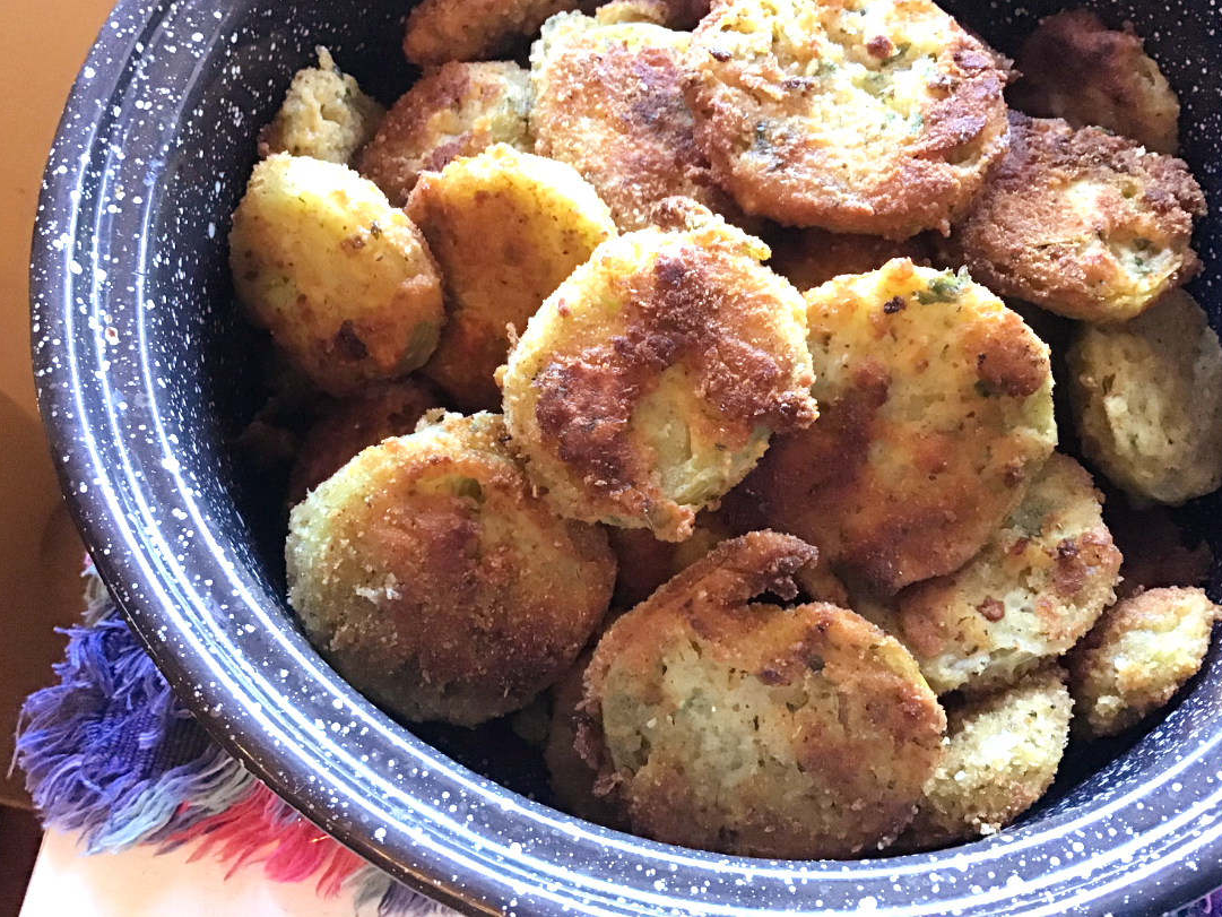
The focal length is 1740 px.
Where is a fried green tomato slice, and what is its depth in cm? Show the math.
Location: (757, 714)
Edges: (595, 654), (932, 773)
Span in pixels = sqrt((932 - 595)^2 + (773 - 654)^2) = 357 px
True span ≈ 7.0 cm
Distance = focal length * true span / span in pixels = 1740 * 7.0 / 357 = 34.1 cm
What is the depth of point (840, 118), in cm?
37.9
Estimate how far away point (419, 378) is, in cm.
39.0
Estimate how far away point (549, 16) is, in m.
0.416
